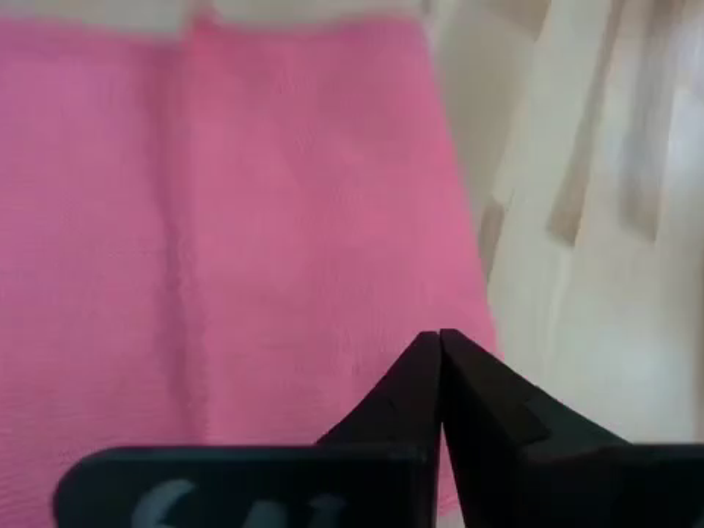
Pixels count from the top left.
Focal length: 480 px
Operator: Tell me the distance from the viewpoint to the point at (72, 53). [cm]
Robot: ~15.1 cm
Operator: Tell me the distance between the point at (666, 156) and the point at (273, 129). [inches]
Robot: ~7.8 in
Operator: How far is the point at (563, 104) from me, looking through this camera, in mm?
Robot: ~215 mm
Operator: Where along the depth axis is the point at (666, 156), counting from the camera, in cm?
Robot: ~22.9 cm
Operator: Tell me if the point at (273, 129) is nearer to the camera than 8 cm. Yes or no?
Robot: No
